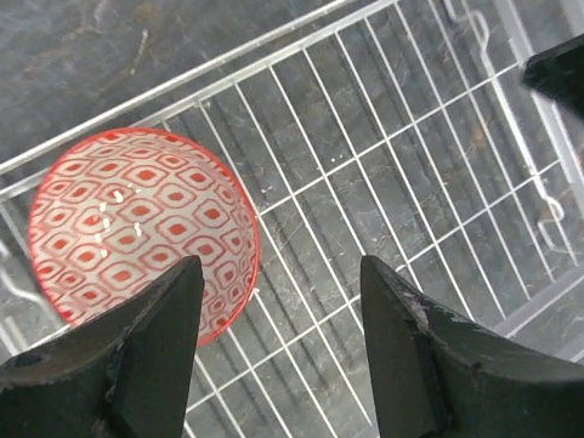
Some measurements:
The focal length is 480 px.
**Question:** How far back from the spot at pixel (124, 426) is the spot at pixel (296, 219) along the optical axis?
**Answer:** 28.9 cm

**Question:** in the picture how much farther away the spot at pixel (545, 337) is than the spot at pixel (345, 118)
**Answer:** 6.5 cm

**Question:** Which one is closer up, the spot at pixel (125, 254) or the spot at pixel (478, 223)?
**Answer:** The spot at pixel (125, 254)

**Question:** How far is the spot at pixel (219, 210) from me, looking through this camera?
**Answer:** 22.5 cm

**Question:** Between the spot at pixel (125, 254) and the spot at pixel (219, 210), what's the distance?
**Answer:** 4.8 cm

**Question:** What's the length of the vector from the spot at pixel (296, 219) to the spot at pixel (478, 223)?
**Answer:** 16.5 cm

